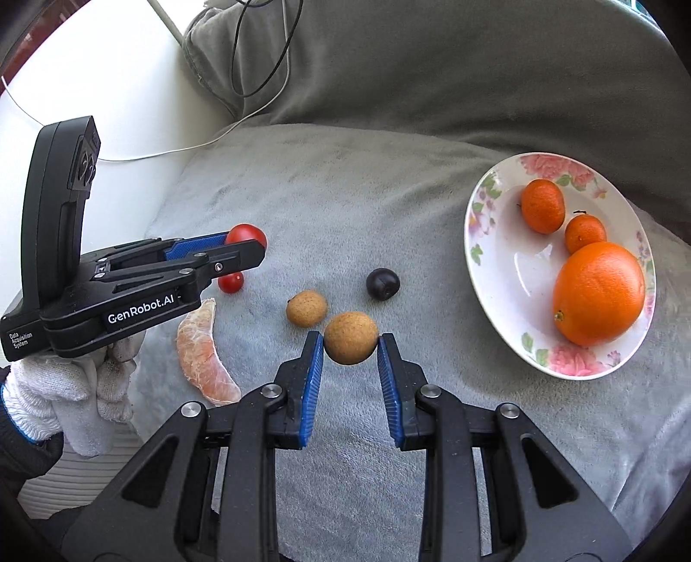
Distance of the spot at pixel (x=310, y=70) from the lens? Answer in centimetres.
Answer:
Depth: 25.1 cm.
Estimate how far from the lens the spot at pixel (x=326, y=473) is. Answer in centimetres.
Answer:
Its depth is about 15.0 cm.
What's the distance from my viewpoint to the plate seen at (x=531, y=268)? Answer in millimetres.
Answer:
Its depth is about 163 mm.
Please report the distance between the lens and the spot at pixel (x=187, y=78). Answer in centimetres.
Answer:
Estimated at 28.7 cm.
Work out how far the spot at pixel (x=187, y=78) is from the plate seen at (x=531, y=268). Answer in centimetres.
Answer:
Close to 52.1 cm.
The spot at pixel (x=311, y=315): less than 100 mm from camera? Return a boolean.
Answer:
False
